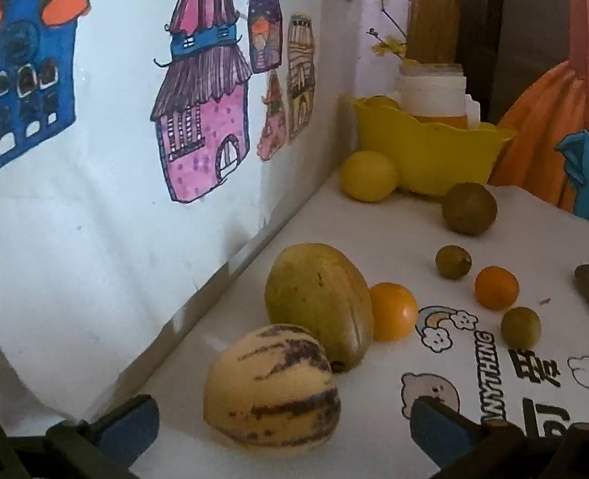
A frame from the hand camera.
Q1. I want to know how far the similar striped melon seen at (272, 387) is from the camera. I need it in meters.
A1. 0.129

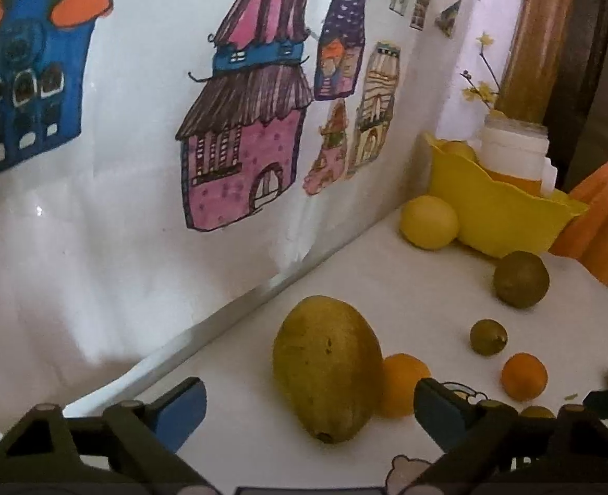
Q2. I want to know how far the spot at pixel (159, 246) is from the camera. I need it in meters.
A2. 0.140

